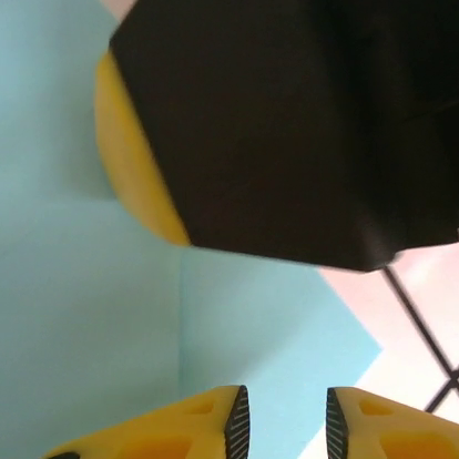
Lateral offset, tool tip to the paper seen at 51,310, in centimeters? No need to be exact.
5 cm left
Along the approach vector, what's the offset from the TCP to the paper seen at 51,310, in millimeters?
15 mm
